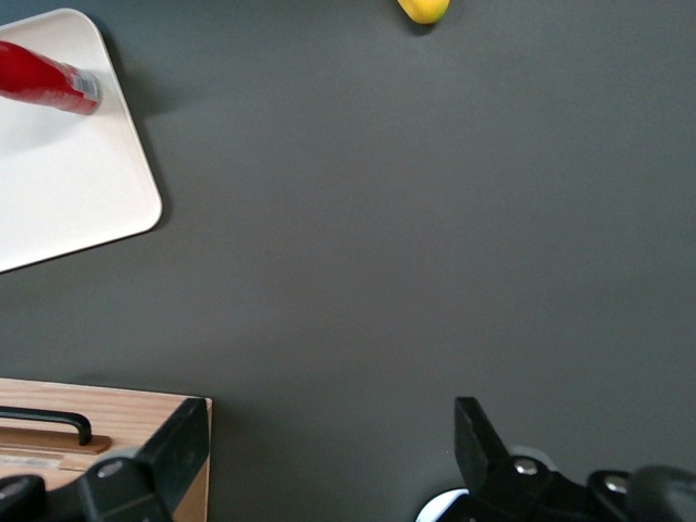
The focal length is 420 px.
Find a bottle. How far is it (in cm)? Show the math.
Location: (33, 78)
Edges: (40, 104), (53, 61)
Size in the image = √((53 − 40)² + (104 − 61)²) = 45 px
Real size ≈ 4.3 cm
Distance = focal length × real size / size in the image = 420 × 4.3 / 45 = 40.1 cm
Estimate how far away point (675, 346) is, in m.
0.588
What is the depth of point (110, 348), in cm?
56.2
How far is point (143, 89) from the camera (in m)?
0.501
